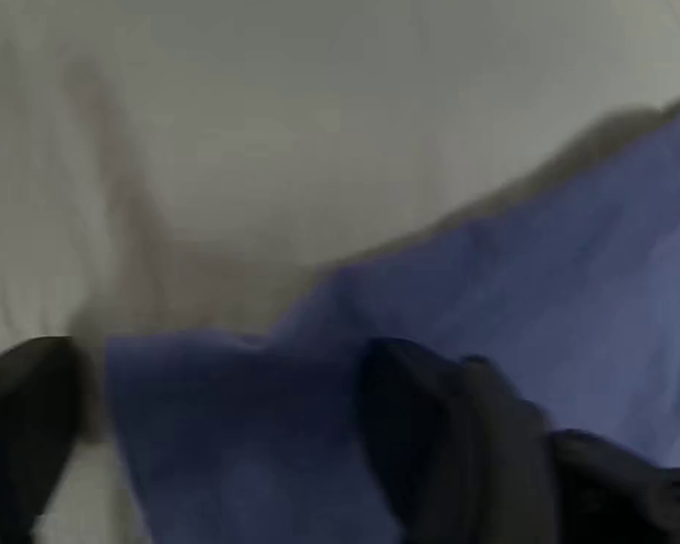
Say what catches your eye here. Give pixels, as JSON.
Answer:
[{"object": "blue shirt", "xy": [550, 358]}]

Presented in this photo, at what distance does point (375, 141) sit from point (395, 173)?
11 millimetres

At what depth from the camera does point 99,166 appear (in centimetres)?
9.6

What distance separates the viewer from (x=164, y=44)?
0.339ft

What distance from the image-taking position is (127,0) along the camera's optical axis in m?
0.101

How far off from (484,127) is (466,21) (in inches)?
1.73

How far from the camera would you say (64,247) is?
0.092 meters

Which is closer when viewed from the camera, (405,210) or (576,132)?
(405,210)

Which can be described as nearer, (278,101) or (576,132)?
(278,101)

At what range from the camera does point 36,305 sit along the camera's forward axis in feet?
0.291

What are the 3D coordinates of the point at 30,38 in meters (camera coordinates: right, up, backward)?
(-0.096, 0.070, -0.091)

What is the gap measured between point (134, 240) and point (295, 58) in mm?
71

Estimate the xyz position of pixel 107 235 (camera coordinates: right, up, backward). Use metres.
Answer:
(-0.058, 0.007, -0.095)

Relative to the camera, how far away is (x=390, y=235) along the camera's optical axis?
11.5cm

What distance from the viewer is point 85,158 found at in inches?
3.73

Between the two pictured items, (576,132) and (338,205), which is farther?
(576,132)

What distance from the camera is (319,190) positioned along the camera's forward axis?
11.1cm

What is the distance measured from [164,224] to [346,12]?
0.297 ft
